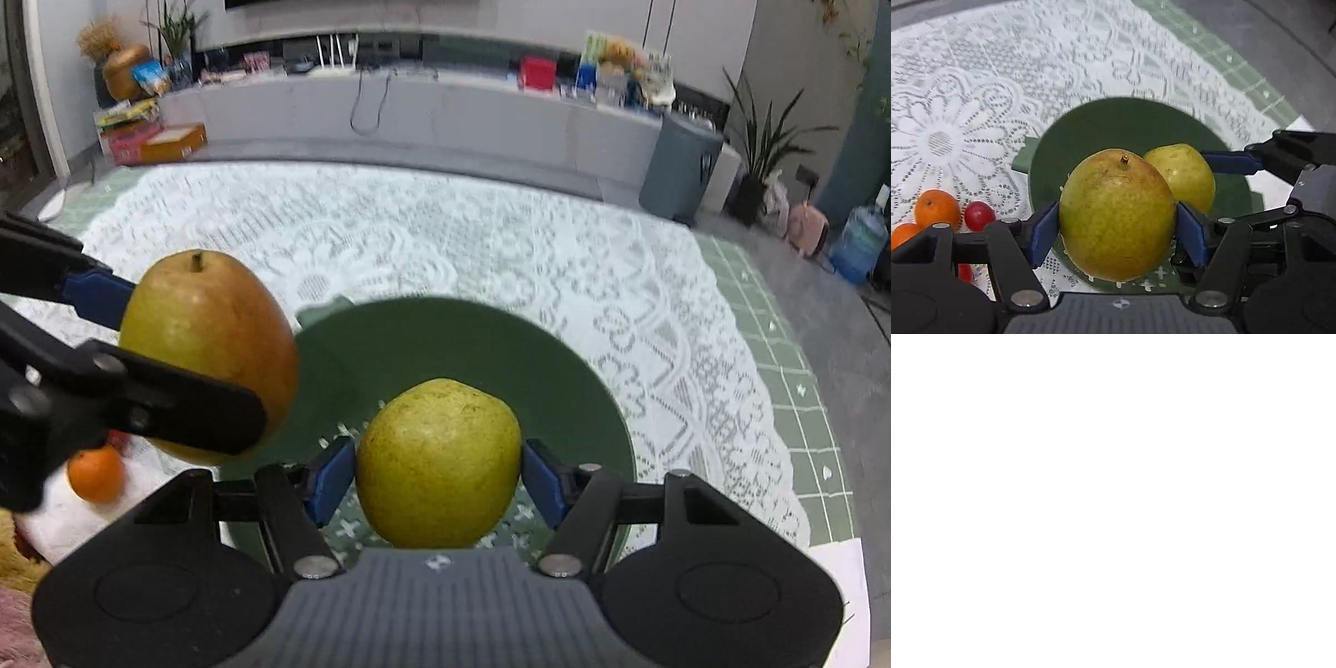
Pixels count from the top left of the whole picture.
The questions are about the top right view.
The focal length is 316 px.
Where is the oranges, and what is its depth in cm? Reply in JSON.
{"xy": [937, 209], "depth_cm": 23.9}
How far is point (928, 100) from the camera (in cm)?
34.9
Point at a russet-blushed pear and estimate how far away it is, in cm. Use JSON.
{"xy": [1117, 215], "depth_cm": 12.0}
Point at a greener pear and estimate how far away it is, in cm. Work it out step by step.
Pixel: (1186, 175)
Edges: (1164, 146), (1211, 209)
Size in the image = √((1211 − 1164)² + (209 − 146)²) = 79 px
Actual size ≈ 6.1 cm
Depth = focal length × actual size / size in the image = 316 × 6.1 / 79 = 24.4 cm
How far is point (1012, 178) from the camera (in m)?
0.32
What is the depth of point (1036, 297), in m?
0.06
